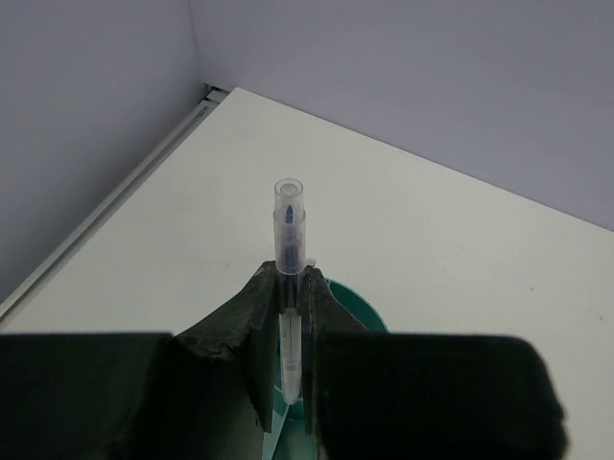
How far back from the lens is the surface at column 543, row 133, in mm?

448 millimetres

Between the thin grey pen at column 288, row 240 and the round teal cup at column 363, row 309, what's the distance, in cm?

22 centimetres

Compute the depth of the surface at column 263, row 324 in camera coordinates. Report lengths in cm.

9 centimetres

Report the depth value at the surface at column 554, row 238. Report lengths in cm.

49 centimetres

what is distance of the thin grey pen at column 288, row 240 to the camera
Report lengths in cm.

11 centimetres

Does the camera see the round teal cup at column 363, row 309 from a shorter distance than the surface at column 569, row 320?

yes

